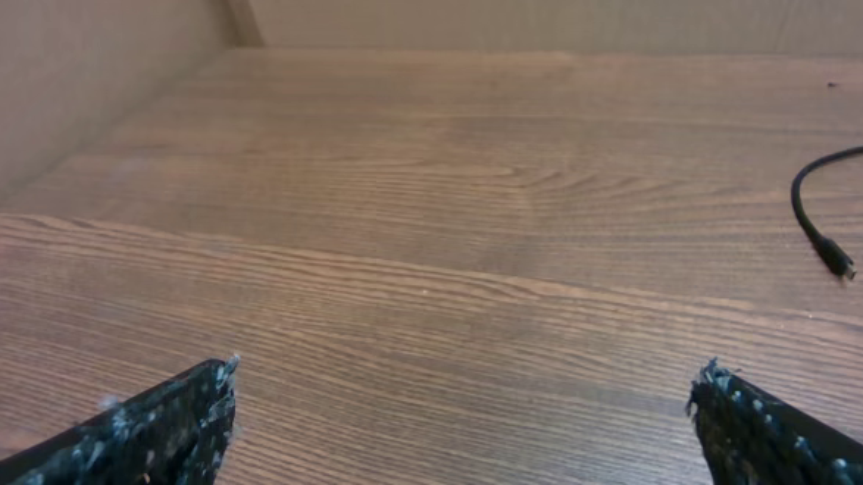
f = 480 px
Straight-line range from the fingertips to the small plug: 0.30 m.
